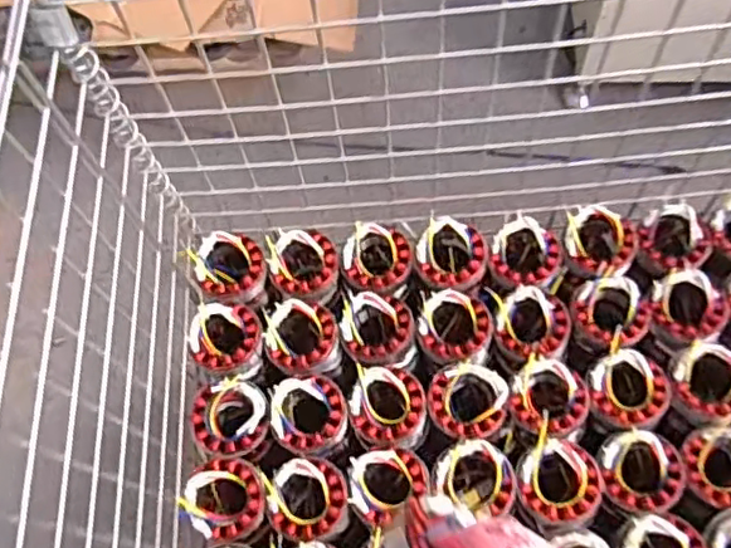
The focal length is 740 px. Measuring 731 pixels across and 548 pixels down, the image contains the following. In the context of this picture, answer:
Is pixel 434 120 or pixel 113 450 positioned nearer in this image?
pixel 113 450

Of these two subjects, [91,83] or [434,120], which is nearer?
[91,83]

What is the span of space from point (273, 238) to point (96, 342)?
32.4 cm

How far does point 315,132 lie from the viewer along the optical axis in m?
0.74

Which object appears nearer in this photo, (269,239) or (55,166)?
(55,166)

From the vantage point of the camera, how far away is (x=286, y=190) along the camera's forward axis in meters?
0.83

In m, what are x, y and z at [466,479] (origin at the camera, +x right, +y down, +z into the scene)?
(0.112, 0.228, 0.819)

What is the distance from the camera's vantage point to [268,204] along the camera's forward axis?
33.49 inches

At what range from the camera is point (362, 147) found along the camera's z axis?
76.4 centimetres

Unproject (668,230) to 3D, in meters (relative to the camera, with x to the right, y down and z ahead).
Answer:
(0.381, -0.055, 0.929)

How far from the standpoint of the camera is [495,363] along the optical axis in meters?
0.92

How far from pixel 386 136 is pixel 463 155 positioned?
0.10 metres

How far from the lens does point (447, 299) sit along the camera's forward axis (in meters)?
0.87

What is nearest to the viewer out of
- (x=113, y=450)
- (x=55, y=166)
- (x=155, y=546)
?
(x=55, y=166)

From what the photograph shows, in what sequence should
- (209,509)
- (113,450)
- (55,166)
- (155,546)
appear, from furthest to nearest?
(209,509) → (155,546) → (113,450) → (55,166)

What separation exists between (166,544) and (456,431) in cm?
32.4

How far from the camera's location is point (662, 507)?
773 millimetres

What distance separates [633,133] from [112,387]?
1.906ft

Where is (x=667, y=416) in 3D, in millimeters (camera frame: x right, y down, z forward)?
(344, 163, 842)

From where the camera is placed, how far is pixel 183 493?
782 mm

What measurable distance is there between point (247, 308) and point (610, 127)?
0.45m

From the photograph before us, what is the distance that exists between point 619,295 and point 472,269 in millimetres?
176

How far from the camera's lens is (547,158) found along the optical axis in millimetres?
815
